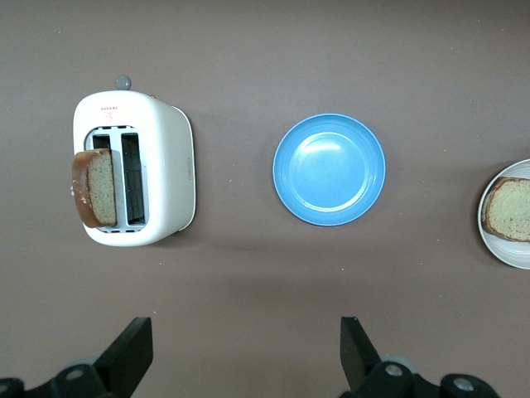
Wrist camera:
Which side should the gripper move toward to increase its distance from the toaster? right
In the camera view, which horizontal direction from the bread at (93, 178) is the gripper in? right
Does forward motion of 0.1 meters put the gripper's fingertips on the near side of the point level with the bread? Yes.
